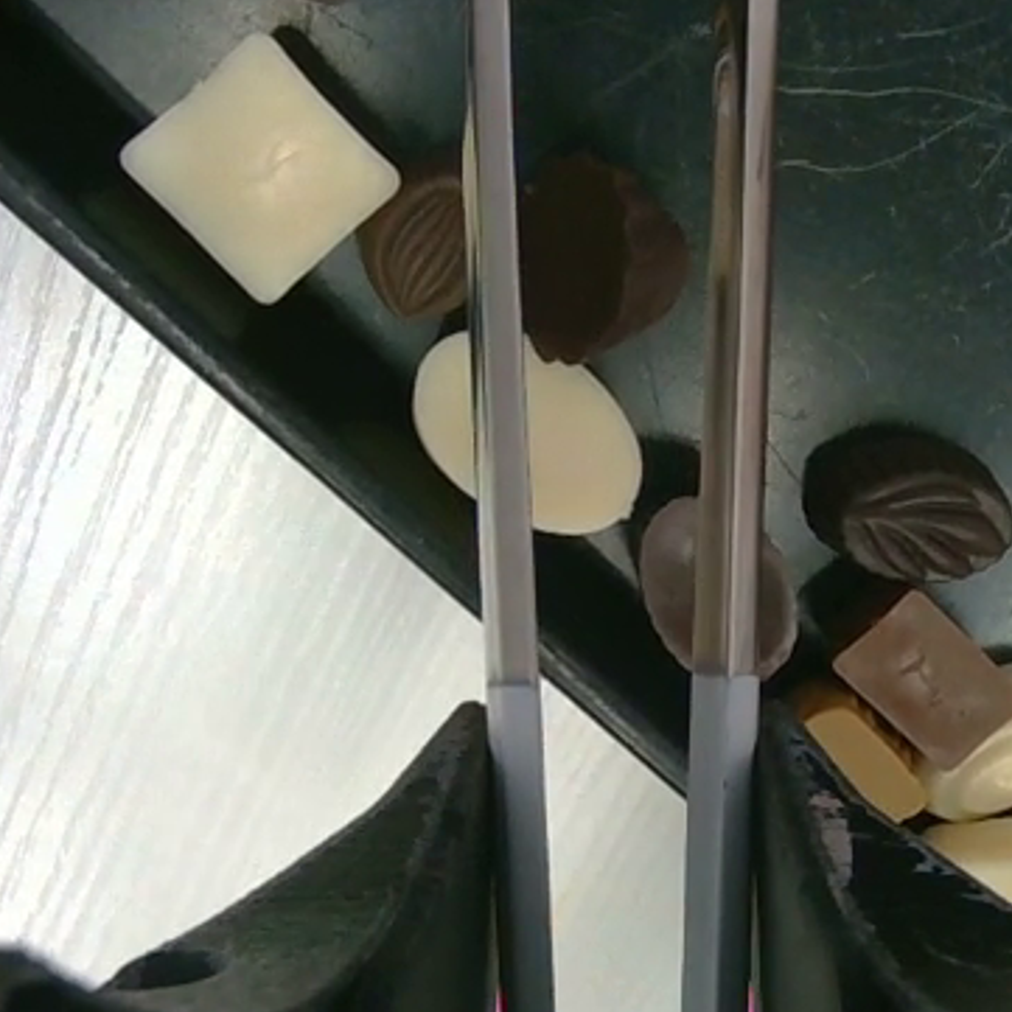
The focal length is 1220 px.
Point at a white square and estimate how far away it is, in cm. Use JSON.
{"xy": [256, 166], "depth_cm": 16.4}
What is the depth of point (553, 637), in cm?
19.7
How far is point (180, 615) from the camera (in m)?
0.211
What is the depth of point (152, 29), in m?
0.169
